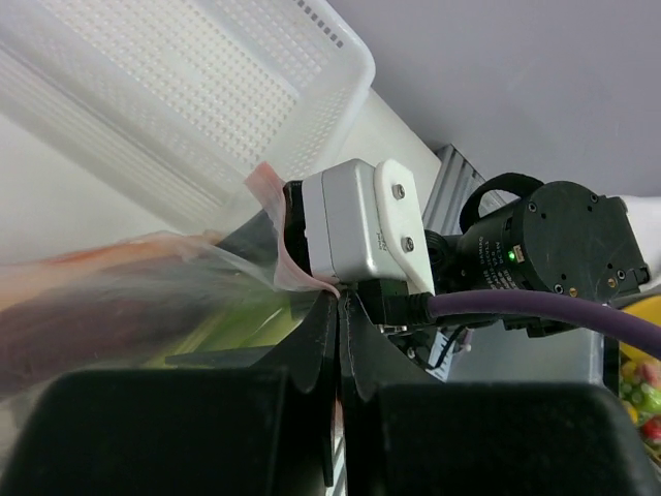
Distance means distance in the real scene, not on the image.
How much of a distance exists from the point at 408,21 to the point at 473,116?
0.611 ft

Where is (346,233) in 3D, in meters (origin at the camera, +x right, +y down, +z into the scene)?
(0.004, -0.005, 0.134)

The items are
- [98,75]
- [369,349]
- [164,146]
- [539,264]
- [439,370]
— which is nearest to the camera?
[369,349]

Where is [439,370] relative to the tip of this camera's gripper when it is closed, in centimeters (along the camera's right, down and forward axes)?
(14.3, 15.0, 41.1)

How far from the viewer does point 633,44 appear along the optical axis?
0.51 metres

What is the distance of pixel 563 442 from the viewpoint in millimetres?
30

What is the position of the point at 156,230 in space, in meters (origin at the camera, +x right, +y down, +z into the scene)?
(-0.173, -0.017, 0.389)

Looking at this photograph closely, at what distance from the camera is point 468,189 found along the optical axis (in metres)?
0.73

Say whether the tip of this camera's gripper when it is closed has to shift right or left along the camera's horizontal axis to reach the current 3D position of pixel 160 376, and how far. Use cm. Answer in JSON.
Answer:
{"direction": "left", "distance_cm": 1.6}

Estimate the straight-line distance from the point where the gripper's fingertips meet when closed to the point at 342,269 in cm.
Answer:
2.1

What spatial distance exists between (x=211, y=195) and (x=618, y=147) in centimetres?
61.0

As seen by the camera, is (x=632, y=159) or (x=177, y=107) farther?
(x=632, y=159)

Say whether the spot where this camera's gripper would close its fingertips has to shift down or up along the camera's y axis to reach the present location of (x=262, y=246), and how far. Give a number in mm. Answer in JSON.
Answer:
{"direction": "up", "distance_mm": 20}

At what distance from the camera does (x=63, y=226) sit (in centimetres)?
34.5

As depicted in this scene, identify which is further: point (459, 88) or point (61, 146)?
point (459, 88)

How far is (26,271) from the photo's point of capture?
304mm

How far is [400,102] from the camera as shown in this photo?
27.54 inches

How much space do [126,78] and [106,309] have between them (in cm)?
17.5

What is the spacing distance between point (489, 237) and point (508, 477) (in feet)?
0.55

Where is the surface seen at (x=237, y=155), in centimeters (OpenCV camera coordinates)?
(-11.3, -10.7, 46.3)

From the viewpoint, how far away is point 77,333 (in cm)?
27.8

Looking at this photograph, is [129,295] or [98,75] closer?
[129,295]

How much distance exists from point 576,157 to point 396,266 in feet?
2.17

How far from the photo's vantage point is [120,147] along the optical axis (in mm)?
391

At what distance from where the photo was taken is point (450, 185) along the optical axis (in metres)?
0.70

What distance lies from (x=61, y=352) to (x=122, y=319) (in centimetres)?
4.3

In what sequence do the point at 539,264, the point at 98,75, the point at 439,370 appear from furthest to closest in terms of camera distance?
the point at 439,370 → the point at 98,75 → the point at 539,264
